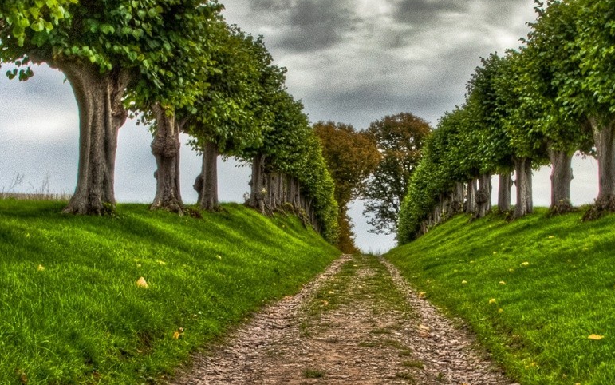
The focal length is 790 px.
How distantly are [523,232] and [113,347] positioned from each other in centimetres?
2861

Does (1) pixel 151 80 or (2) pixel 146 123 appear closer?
(1) pixel 151 80

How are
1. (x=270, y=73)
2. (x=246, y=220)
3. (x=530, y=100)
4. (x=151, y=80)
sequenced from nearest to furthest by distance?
1. (x=151, y=80)
2. (x=530, y=100)
3. (x=246, y=220)
4. (x=270, y=73)

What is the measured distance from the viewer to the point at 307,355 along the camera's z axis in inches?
506

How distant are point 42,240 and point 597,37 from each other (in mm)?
19896

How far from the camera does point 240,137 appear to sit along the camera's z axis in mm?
48195

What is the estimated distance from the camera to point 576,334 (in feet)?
40.0

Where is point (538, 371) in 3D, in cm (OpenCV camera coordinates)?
(320, 245, 1093)

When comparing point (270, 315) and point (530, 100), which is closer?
point (270, 315)

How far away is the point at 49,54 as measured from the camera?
26.2 metres

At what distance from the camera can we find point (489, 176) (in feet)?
224

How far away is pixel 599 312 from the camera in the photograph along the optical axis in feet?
44.1

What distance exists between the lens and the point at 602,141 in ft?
113

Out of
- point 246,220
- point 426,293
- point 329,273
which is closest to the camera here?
point 426,293

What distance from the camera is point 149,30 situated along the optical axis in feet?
87.9

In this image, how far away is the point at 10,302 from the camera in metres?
11.7

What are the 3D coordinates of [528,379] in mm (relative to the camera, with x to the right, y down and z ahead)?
(2973, 2470, 10610)

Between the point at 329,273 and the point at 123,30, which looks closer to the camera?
the point at 123,30

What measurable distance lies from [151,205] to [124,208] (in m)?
2.82

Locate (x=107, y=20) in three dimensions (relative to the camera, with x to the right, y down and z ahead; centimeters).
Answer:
(-625, -547, 2517)

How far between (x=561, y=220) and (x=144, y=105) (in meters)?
20.5

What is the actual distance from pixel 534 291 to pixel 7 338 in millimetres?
11493

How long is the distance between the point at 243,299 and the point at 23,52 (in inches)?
512
